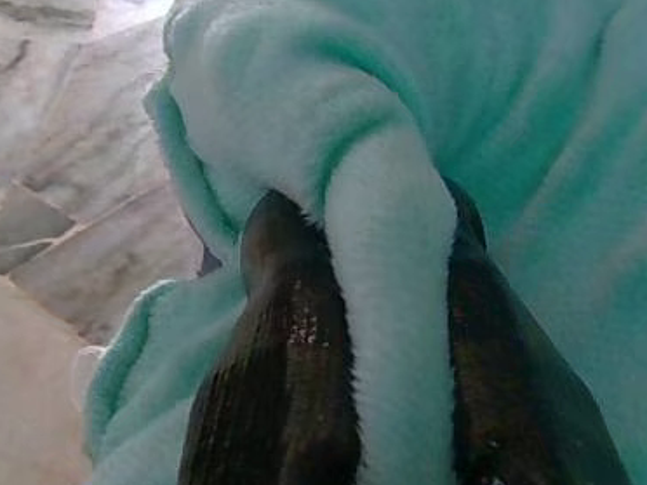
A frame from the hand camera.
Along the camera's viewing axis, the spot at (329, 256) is 3 inches out.
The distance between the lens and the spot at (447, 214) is 3 inches.
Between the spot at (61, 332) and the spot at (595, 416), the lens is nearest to the spot at (595, 416).
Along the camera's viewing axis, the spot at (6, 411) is 24 inches out.
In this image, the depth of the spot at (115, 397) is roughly 5 inches.
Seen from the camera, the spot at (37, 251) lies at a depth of 30 inches.
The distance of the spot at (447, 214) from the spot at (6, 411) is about 25 inches.
